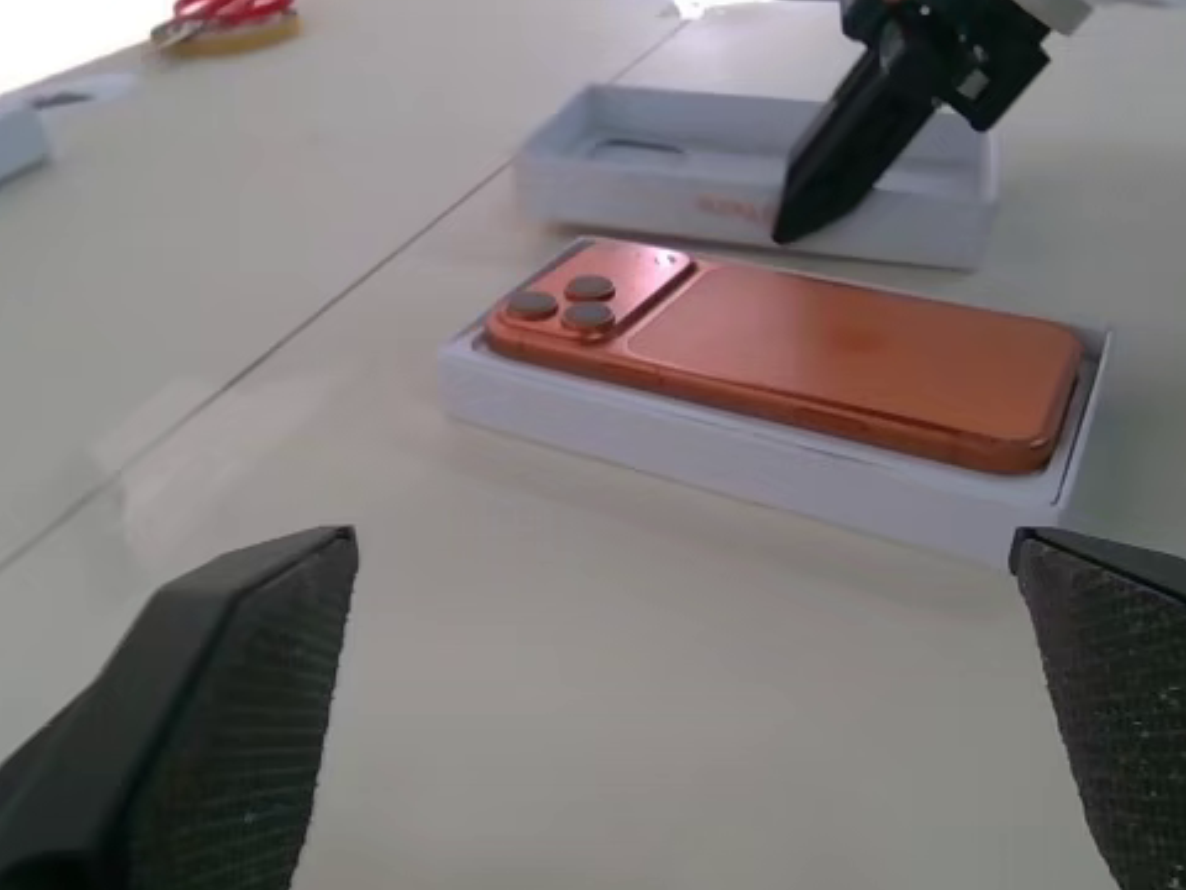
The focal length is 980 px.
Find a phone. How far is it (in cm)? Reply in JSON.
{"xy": [937, 381], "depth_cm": 24.5}
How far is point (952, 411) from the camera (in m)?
0.23
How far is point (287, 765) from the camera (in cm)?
8.1
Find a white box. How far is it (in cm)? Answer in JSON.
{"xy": [690, 179], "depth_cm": 36.9}
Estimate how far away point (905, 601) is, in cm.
22.1
